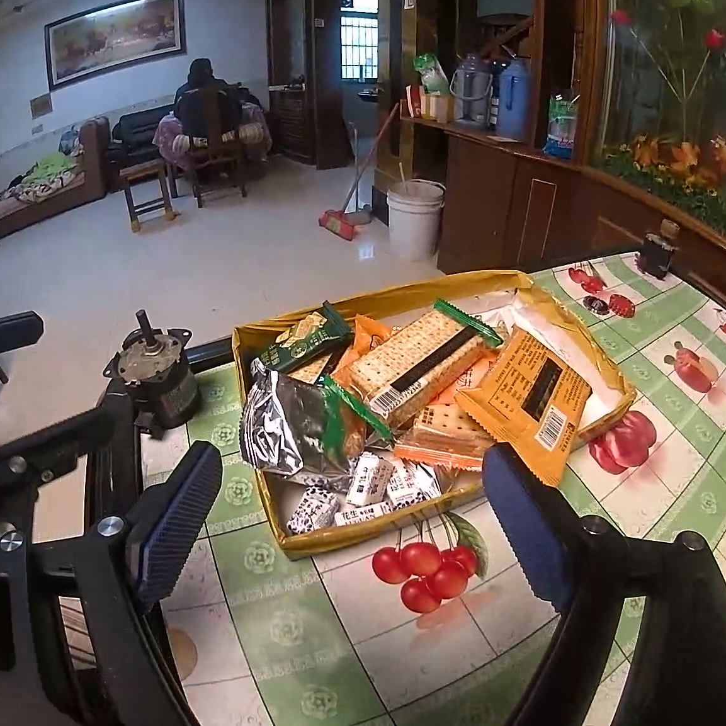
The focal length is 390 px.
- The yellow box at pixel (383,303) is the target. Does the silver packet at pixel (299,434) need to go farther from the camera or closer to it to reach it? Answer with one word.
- farther
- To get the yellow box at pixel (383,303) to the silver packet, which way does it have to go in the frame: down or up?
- down
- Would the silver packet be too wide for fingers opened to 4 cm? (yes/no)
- yes
